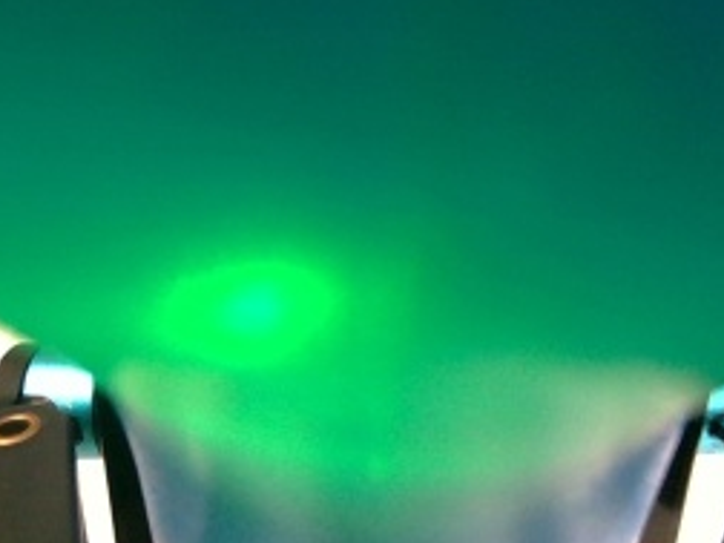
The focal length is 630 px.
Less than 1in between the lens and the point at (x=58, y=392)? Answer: no
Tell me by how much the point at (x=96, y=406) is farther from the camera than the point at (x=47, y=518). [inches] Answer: 0.9in
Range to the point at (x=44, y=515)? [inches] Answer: 2.1in
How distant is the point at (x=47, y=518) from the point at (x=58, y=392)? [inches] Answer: 1.0in
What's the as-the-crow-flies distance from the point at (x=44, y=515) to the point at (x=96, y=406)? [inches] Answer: 1.0in
